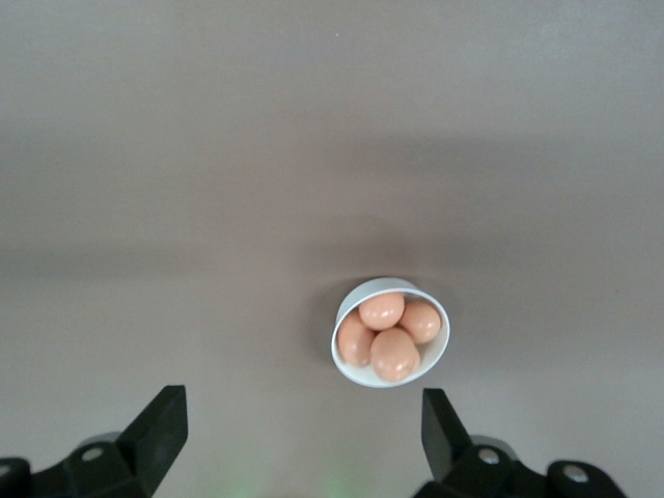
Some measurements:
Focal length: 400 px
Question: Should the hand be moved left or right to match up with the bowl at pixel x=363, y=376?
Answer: right

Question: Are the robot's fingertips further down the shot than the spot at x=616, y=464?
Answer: no

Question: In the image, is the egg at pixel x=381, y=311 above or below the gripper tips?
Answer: above

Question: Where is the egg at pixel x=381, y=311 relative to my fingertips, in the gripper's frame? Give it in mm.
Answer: right 56 mm, then down 21 mm, then forward 207 mm

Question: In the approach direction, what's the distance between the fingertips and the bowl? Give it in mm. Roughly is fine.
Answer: 234 mm

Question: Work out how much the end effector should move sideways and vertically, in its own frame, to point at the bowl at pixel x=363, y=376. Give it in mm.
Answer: right 43 mm, then down 95 mm

